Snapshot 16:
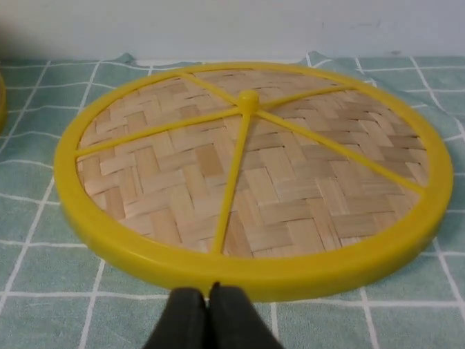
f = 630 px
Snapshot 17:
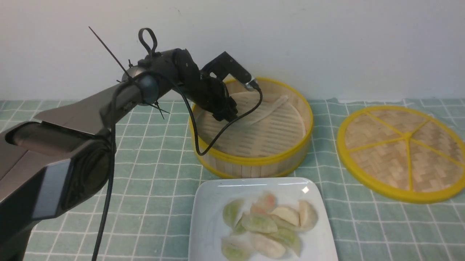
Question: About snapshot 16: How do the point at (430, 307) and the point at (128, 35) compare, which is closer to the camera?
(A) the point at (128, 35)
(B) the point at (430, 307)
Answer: B

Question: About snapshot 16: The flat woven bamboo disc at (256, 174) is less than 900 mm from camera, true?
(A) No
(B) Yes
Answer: B

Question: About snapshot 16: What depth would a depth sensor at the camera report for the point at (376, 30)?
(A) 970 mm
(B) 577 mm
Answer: B

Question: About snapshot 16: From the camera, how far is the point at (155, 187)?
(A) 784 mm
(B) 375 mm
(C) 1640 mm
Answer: B

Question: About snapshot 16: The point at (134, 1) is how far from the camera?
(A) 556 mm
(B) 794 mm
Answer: A

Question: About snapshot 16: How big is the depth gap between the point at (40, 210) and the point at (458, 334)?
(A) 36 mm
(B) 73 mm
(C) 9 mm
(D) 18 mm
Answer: B

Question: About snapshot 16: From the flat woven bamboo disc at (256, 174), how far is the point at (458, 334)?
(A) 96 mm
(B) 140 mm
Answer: B

